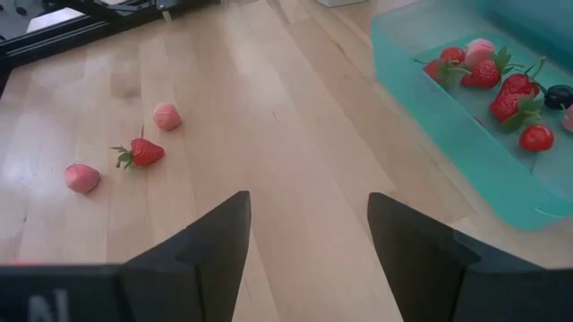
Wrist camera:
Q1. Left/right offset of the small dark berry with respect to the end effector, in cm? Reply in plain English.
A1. The off-center distance of the small dark berry from the gripper centerline is 25.4 cm to the right.

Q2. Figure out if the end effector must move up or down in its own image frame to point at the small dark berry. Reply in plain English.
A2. To line up on the small dark berry, the camera view shows the gripper should go up.

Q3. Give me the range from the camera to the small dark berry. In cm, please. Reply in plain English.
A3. The small dark berry has a depth from the camera of 28.0 cm.

